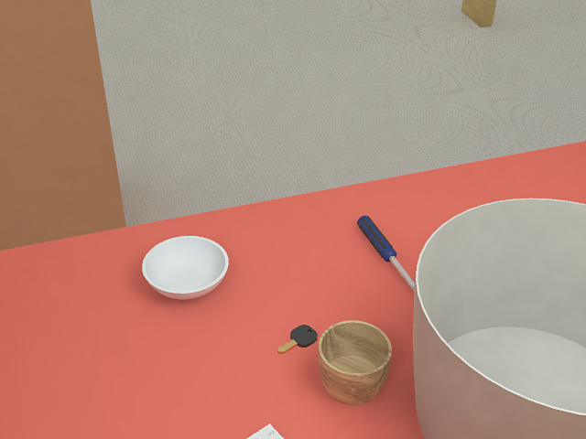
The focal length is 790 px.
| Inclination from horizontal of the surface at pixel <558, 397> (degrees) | 0° |
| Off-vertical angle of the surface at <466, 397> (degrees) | 4° |
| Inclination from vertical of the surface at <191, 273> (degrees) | 90° |
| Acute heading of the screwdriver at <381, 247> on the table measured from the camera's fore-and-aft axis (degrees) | 23° |
